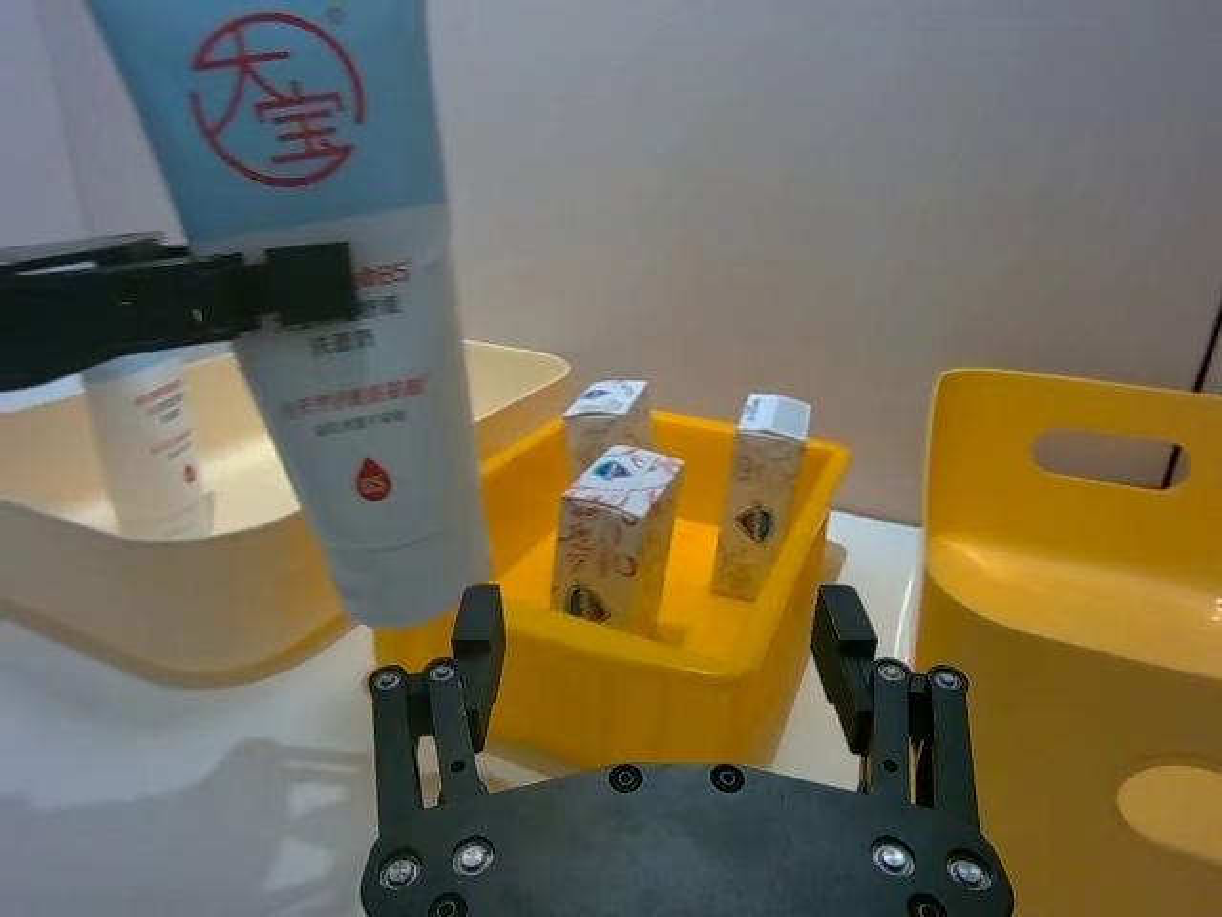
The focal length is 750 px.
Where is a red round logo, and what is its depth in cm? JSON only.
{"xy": [277, 109], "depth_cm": 15.2}
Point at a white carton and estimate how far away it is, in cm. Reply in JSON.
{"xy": [617, 514], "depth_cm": 29.1}
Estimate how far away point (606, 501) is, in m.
0.294
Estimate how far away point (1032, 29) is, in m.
0.393
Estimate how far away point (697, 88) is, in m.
0.476
